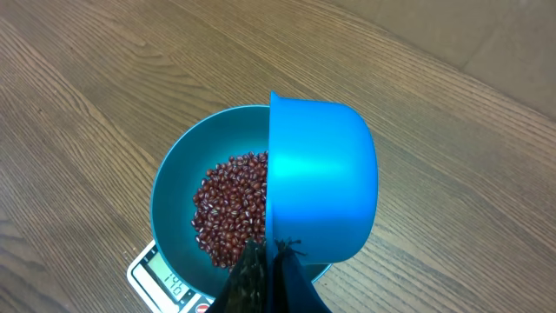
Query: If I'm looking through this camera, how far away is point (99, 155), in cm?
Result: 36.9
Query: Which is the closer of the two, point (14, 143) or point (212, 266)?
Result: point (212, 266)
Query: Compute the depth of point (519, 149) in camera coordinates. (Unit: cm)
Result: 34.6
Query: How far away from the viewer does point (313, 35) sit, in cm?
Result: 43.6
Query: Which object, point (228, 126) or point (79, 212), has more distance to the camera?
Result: point (79, 212)
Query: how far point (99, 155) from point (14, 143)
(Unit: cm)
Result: 12.8
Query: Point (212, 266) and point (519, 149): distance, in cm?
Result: 38.7
